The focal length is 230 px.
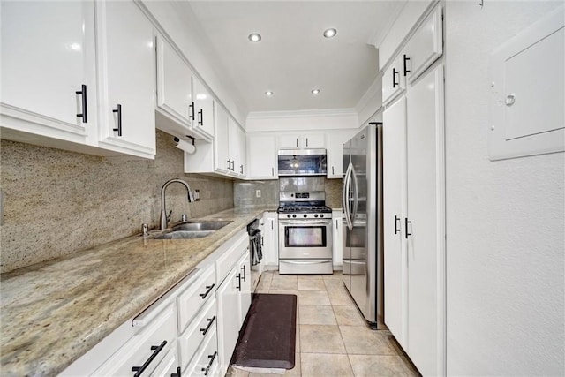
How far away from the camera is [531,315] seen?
724 mm

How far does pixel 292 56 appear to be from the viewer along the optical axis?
84.1 inches

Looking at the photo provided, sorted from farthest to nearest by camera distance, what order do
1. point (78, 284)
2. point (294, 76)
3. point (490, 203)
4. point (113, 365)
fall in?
point (294, 76) > point (490, 203) > point (78, 284) > point (113, 365)

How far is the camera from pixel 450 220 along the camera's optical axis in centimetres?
111

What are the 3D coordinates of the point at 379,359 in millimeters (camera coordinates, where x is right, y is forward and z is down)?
(694, 1643, 1229)

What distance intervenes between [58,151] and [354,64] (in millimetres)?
2407

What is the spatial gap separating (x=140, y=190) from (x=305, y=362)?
170 cm

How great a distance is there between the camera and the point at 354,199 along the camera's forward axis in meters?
2.28

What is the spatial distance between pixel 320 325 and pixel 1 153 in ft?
7.56

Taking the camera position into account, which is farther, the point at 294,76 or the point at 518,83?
the point at 294,76

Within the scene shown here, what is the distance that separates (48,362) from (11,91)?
0.73 meters

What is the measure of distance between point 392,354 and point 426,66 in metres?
1.95

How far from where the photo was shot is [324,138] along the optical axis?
371 centimetres

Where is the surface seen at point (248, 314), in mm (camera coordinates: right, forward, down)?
(-334, 2252, 1242)

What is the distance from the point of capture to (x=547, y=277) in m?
0.68

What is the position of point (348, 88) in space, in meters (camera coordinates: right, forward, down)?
(0.82, 2.85, -1.24)

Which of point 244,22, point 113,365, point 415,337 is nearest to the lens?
point 113,365

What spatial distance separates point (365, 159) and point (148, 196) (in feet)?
5.85

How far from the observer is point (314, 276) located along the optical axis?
327cm

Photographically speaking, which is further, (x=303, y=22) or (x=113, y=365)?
(x=303, y=22)

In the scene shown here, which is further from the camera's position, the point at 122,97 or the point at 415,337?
the point at 415,337

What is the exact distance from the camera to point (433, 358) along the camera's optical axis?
1256 mm

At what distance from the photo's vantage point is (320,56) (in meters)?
2.15
